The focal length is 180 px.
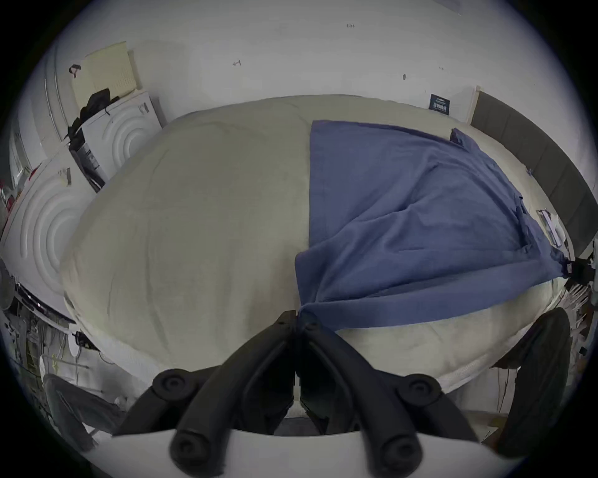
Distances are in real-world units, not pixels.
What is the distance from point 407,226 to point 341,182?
11.1cm

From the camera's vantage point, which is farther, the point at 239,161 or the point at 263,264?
the point at 239,161

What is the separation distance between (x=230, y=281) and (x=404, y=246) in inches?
7.60

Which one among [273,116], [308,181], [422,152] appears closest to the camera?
[308,181]

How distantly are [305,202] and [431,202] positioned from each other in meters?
0.187

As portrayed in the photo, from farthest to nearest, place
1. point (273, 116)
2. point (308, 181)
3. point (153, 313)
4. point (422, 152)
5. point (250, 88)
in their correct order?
point (250, 88)
point (273, 116)
point (422, 152)
point (308, 181)
point (153, 313)

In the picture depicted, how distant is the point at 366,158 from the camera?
275mm

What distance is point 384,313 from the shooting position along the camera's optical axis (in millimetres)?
136

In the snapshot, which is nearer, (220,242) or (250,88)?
(220,242)

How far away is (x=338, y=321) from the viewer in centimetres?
13.5

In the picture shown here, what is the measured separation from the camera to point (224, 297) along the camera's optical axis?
162 mm

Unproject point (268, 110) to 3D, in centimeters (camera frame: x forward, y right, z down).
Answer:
(53.1, -11.3, -47.9)

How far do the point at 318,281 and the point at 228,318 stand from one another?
0.095m

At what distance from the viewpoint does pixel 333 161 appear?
272mm

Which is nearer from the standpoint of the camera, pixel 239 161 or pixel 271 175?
pixel 271 175

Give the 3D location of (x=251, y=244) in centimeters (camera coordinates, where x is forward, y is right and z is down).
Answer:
(19.4, -5.4, 0.5)

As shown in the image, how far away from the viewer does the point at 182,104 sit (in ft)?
2.531

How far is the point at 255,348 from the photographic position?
0.067 meters

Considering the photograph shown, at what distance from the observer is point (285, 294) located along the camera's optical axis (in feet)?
0.530

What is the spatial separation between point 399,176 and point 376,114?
0.416m

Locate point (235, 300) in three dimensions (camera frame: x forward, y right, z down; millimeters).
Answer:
(161, -63, 60)

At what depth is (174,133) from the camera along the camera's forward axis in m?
0.541

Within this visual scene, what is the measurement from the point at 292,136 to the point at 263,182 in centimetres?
17.6
